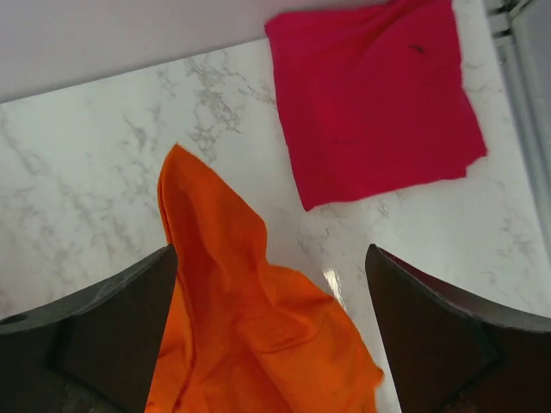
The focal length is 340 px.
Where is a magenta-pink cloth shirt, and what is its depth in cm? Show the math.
Location: (379, 95)
Edge pixels: (279, 115), (460, 76)
Apparent size = √((460 - 279)² + (115 - 76)²) = 185 px
Real size ≈ 22.1 cm
Distance from the camera = focal length · real size / apparent size = 340 · 22.1 / 185 = 40.6 cm
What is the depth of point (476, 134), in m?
0.40
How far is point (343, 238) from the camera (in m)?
0.42
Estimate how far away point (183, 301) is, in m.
0.43
